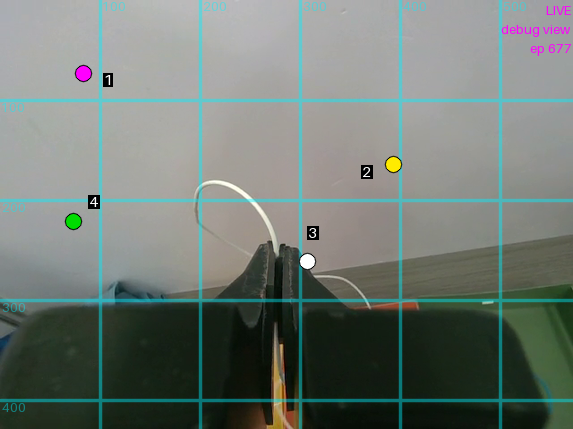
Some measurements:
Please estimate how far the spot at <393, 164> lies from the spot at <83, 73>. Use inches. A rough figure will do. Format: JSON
{"answer_in": 13}
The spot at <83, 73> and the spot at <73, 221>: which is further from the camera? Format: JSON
{"answer": "spot at <73, 221>"}
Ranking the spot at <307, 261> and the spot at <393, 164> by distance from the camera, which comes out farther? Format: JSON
{"answer": "spot at <307, 261>"}
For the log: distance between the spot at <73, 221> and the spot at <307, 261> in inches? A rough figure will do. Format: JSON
{"answer_in": 14}
